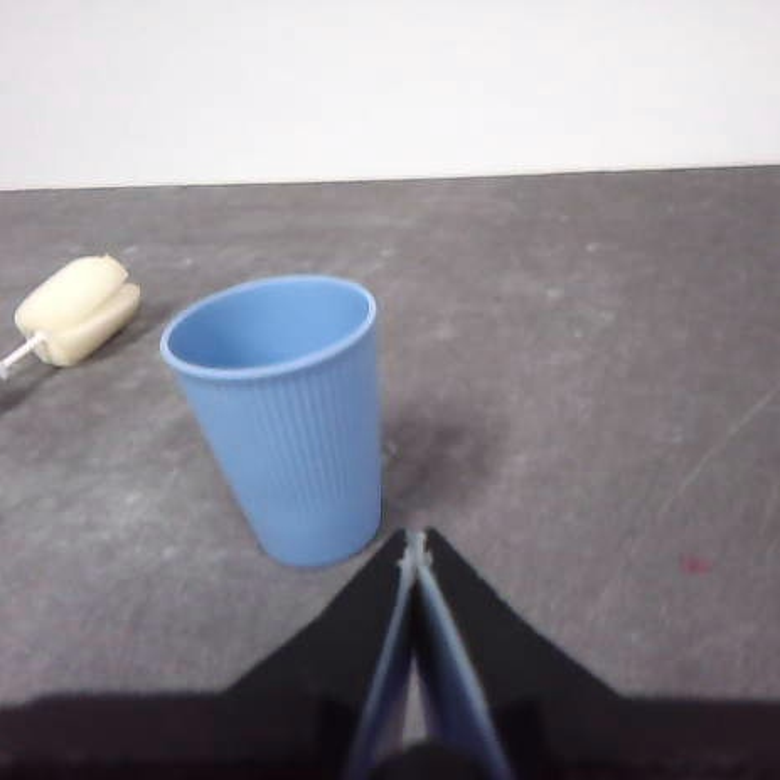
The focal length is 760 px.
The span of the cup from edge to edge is 70 millimeters.
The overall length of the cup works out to 119 millimeters.
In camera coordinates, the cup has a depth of 288 millimeters.
